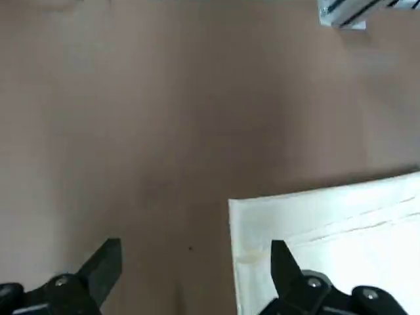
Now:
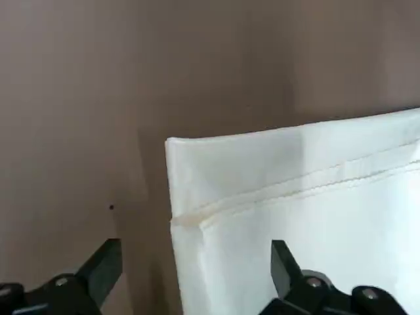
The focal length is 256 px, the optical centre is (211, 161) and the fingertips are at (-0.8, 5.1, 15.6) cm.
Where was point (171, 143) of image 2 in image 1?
[230, 201]
